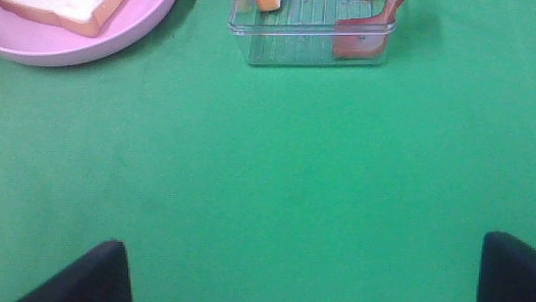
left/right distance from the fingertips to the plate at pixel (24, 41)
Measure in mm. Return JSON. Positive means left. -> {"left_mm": 242}
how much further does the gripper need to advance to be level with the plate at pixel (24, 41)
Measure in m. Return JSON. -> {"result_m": 0.372}
